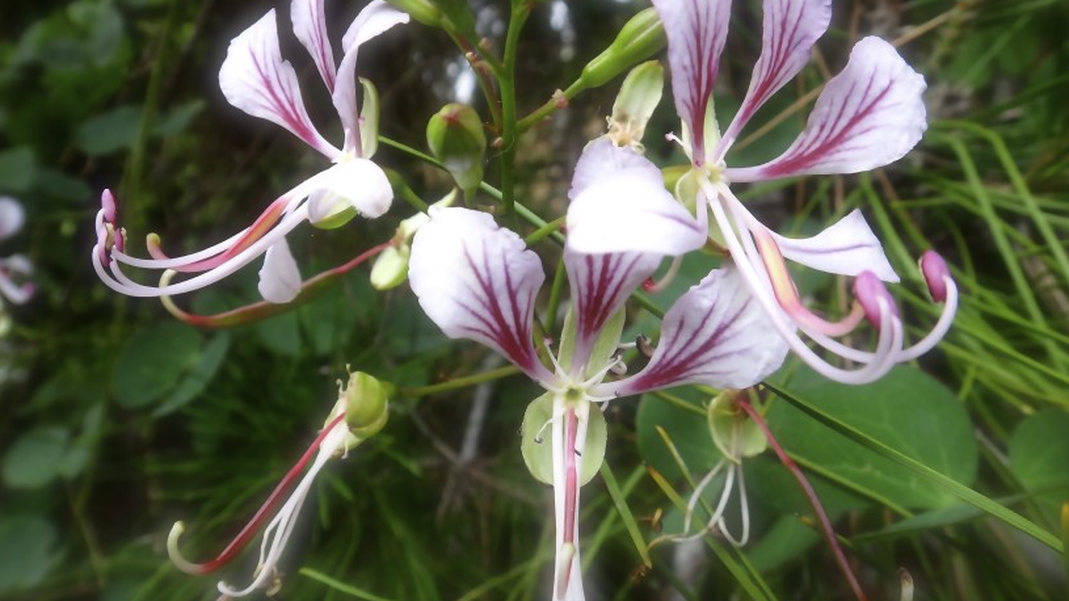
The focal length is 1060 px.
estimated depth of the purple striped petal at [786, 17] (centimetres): 10.3
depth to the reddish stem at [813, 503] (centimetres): 10.4
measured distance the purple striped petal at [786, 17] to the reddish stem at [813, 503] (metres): 0.048
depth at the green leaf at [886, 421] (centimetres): 12.7
